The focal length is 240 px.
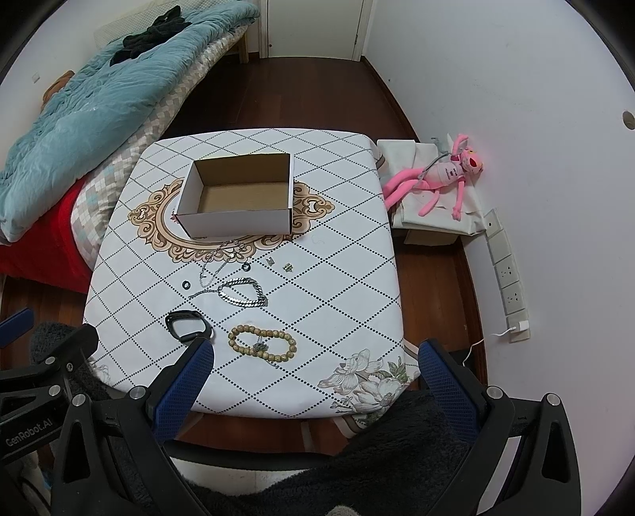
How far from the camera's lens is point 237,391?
29.8 centimetres

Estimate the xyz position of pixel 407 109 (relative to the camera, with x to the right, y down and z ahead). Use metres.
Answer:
(0.537, -0.936, 1.133)

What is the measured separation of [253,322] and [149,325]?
0.579ft

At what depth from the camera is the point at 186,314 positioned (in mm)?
327

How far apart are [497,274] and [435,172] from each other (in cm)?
41.8

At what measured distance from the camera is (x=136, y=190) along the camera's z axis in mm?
411

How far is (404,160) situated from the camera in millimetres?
831

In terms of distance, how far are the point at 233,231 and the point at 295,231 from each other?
101 mm

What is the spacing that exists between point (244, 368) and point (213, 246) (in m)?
0.20

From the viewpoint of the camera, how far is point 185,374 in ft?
0.26

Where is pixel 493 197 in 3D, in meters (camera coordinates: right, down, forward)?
(0.599, -0.245, 0.642)

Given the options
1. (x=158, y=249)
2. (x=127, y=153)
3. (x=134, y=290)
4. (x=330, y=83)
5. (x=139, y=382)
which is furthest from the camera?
(x=330, y=83)

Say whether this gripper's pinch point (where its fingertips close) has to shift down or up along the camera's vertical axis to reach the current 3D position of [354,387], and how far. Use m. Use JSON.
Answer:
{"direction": "down", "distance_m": 0.130}

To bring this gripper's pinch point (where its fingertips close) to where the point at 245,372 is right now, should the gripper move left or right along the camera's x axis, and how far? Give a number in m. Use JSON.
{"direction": "left", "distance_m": 0.098}

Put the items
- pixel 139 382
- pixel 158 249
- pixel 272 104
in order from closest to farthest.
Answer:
pixel 139 382, pixel 158 249, pixel 272 104

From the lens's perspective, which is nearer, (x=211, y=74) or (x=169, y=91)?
(x=169, y=91)

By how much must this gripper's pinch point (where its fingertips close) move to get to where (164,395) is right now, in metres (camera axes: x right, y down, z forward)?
(-0.053, 0.006, -0.066)

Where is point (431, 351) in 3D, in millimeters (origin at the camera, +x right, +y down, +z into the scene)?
(51, 37, 96)

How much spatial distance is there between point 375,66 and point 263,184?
189.1 centimetres

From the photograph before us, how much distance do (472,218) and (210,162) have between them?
2.740ft

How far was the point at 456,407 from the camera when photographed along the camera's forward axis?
0.07m

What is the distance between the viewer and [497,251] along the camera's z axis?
2.136 ft

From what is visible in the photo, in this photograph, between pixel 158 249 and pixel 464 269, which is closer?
pixel 158 249

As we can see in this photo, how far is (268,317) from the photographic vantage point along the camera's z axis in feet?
1.12

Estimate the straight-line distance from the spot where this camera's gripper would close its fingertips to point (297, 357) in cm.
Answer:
21.5

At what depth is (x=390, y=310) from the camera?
0.36 m
